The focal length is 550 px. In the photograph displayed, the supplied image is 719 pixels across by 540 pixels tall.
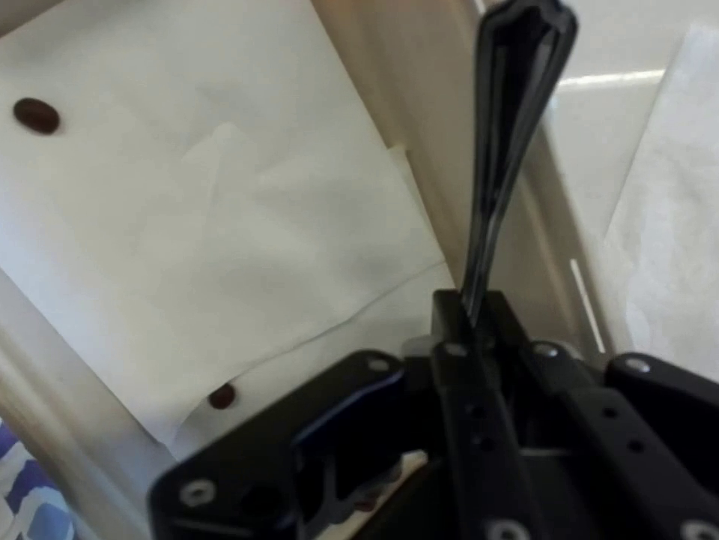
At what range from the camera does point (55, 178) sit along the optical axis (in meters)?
0.17

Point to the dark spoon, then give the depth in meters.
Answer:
(517, 82), 0.116 meters

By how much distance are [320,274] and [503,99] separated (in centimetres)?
9.1

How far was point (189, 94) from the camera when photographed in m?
0.16

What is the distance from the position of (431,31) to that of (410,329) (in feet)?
0.32

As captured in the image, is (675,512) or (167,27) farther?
(167,27)

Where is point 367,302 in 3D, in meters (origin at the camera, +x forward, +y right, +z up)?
(0.192, 0.003, -0.011)

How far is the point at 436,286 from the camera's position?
0.20 m

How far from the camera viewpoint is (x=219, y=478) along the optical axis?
87mm

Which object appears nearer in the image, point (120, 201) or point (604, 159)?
point (120, 201)

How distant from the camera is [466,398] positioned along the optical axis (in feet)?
0.33

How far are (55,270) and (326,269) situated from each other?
0.280ft

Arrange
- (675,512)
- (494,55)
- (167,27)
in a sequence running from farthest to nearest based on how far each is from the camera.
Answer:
(167,27) > (494,55) > (675,512)

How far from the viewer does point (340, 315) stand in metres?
0.19

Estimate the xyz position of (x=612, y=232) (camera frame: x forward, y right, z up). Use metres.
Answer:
(0.200, 0.092, 0.014)

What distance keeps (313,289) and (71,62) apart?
98mm

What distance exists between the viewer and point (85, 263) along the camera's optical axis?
0.572 feet

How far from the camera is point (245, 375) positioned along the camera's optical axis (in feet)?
0.64
